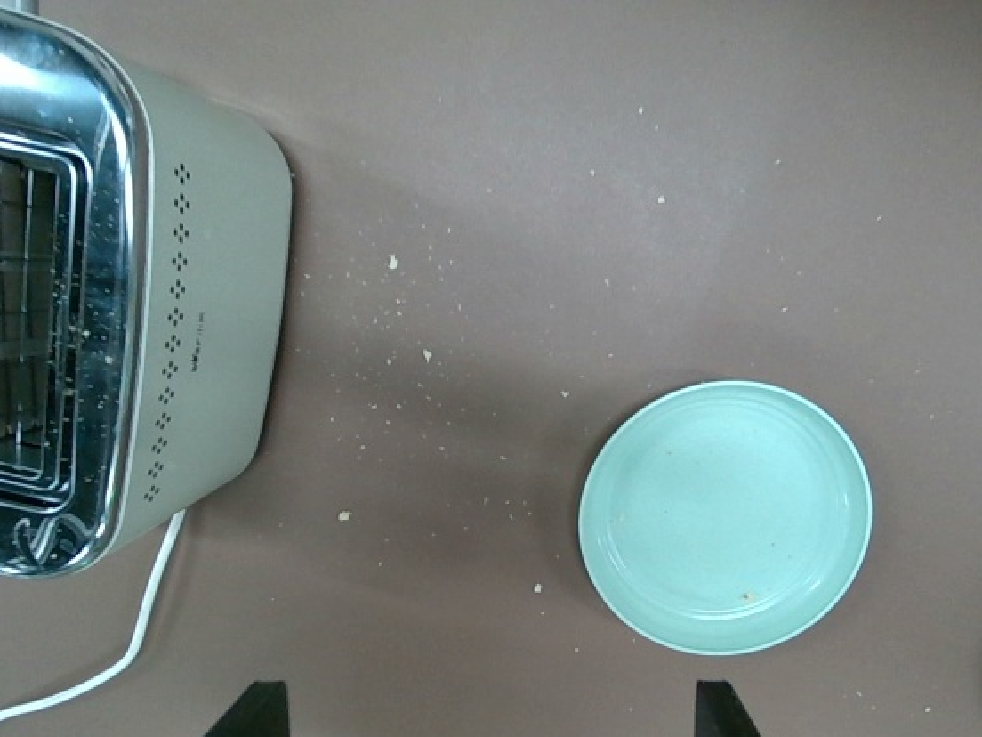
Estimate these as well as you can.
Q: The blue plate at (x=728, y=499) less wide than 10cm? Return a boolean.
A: false
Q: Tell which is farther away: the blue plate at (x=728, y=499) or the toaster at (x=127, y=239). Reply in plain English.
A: Comparing how far the blue plate at (x=728, y=499) and the toaster at (x=127, y=239) are from the camera, the farther is the blue plate.
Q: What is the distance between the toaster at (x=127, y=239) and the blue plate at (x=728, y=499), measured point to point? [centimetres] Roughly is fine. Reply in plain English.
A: As the crow flies, the toaster at (x=127, y=239) to the blue plate at (x=728, y=499) is 39cm.
